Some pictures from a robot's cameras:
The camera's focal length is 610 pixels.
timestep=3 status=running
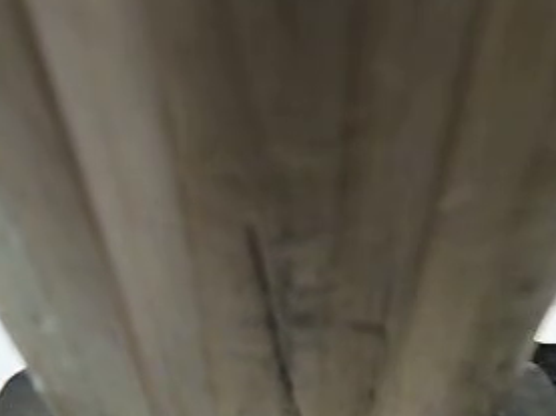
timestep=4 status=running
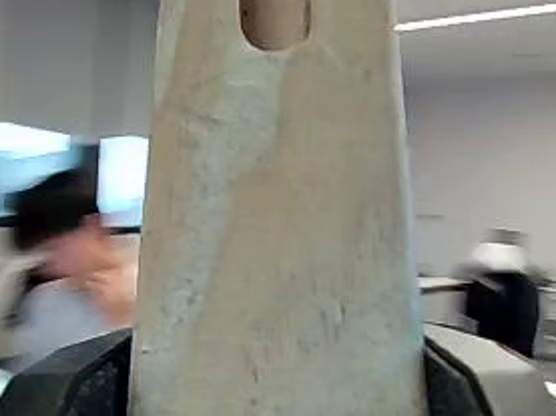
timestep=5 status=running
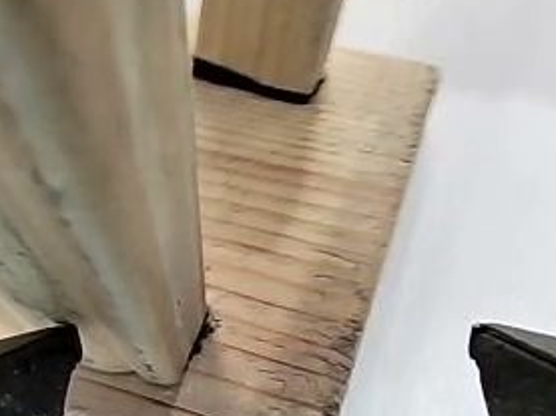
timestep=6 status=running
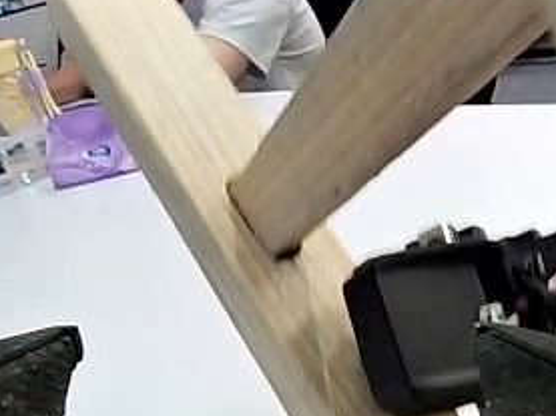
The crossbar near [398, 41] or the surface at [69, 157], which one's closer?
The crossbar near [398, 41].
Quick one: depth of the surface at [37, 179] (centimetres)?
Approximately 77.0cm.
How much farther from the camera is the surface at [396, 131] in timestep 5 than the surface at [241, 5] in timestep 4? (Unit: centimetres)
8.3cm.
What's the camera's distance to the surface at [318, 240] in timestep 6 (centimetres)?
Approximately 17.0cm.
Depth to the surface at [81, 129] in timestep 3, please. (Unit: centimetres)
Approximately 4.1cm.
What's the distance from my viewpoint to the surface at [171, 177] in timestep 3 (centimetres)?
Approximately 4.3cm.
